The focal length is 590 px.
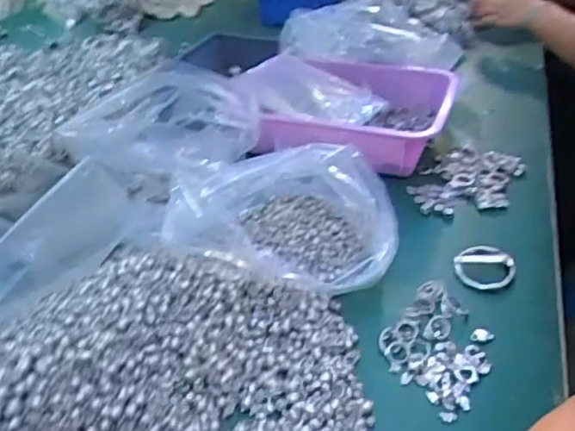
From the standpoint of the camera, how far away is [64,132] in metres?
0.691

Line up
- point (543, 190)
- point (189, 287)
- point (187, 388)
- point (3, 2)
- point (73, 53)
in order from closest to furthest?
point (187, 388) < point (189, 287) < point (543, 190) < point (73, 53) < point (3, 2)

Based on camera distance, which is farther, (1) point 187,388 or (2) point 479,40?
(2) point 479,40

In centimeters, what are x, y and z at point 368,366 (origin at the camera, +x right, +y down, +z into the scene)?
(7.1, 13.2, 51.3)

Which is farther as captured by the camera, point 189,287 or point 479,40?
point 479,40

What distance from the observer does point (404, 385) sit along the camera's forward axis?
498mm

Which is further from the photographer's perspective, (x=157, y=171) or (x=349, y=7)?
(x=349, y=7)

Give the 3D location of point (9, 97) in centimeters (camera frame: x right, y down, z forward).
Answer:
(-45.6, -19.3, 96.1)

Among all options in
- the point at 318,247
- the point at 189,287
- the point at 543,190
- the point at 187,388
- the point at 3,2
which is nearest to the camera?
the point at 187,388

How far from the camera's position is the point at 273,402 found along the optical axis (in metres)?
0.487

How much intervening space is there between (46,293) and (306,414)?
26.8cm

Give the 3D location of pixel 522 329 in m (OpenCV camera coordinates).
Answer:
(0.212, 0.103, 0.530)

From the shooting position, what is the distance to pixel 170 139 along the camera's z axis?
701 millimetres

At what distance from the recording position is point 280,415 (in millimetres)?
475

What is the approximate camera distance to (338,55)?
82.0 cm

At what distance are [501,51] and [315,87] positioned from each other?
31.2 cm

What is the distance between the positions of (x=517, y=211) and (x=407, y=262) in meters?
0.170

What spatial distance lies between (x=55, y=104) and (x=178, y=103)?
0.310 m

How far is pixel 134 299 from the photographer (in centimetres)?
51.2

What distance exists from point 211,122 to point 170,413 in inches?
14.89

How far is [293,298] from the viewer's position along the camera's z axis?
0.557 meters

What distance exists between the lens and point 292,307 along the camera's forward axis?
55.3cm

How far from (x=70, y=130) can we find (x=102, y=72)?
355 millimetres
